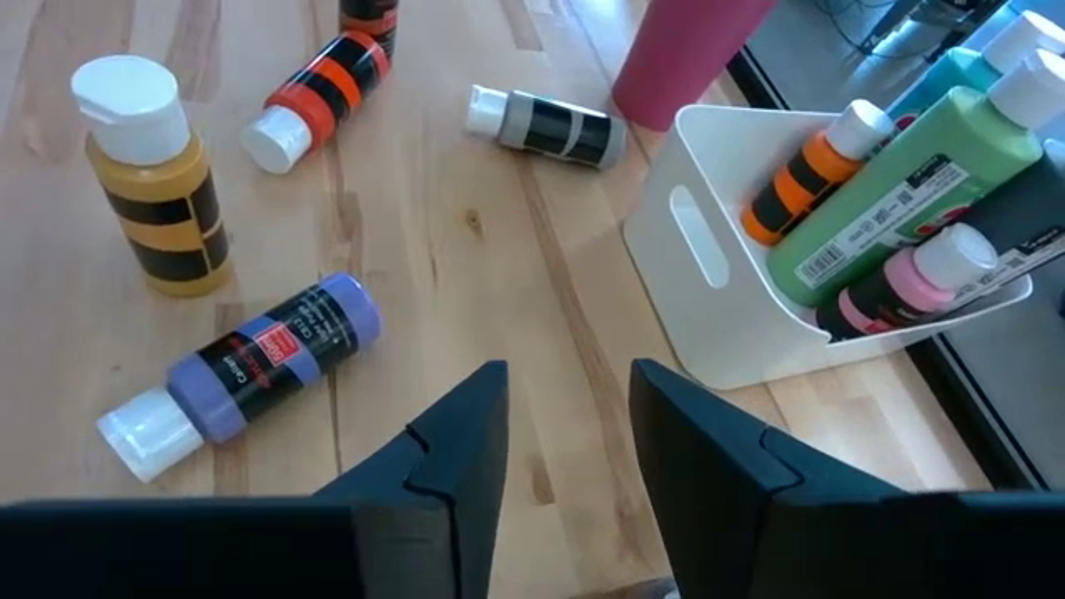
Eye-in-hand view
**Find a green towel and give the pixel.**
I can't answer that: there isn't a green towel in the photo.

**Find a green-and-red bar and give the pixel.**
I can't spot any green-and-red bar.

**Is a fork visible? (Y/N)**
N

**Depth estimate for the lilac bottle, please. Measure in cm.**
19.4 cm

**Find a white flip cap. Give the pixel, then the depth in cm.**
(133, 110), 15.9 cm

